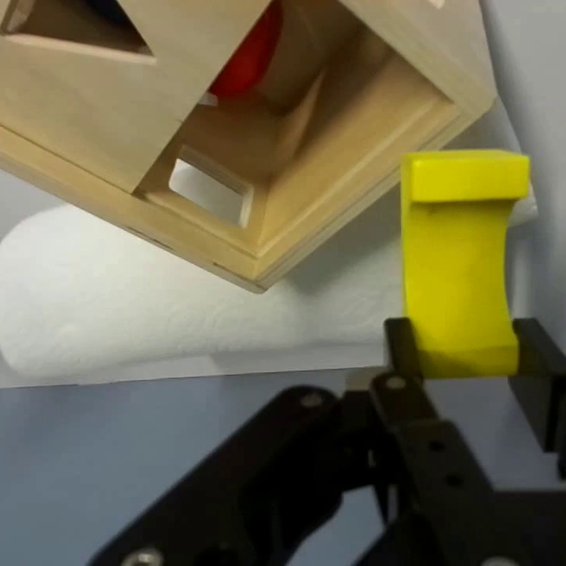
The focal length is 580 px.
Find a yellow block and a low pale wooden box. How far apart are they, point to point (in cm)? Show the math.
Yellow block: at (463, 185), depth ≈ 15.1 cm
Low pale wooden box: at (68, 91), depth ≈ 19.8 cm
Offset in the image plane ≈ 13.3 cm
Depth offset = 19.8 - 15.1 = 4.7 cm
Distance = sqrt(offset in the image plane^2 + depth offset^2) = sqrt(13.3^2 + 4.7^2) = 14.1 cm
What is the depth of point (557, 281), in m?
0.475
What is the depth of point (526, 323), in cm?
16.2
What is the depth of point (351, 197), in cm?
21.9
